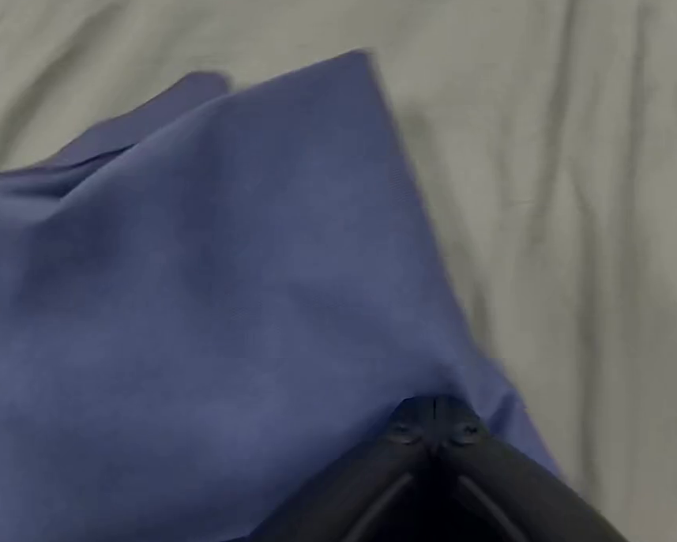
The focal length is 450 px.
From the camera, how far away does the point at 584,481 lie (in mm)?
123

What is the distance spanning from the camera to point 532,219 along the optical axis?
5.43 inches

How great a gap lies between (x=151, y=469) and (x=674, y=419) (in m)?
0.169

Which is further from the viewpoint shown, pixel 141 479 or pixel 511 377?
pixel 511 377

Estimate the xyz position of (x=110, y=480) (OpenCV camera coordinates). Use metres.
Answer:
(-0.063, 0.056, 0.105)

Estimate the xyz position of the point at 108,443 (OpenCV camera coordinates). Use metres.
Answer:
(-0.063, 0.046, 0.107)

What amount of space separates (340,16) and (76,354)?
0.465ft

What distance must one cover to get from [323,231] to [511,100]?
0.088 meters

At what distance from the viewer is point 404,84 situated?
5.68 inches

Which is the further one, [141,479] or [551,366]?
[551,366]

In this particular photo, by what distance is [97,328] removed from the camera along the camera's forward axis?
4.47 inches

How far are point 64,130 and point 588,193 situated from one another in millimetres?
188

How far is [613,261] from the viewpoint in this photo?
13.7cm

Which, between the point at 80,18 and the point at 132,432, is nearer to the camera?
the point at 132,432

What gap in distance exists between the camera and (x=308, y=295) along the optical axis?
119 millimetres

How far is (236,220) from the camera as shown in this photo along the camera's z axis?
120 millimetres

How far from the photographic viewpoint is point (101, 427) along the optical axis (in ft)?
0.354

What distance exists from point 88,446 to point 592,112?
204mm

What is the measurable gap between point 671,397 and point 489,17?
6.52 inches

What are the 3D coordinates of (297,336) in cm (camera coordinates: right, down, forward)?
(-1.1, 1.7, 11.8)

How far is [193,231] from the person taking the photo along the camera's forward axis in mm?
119
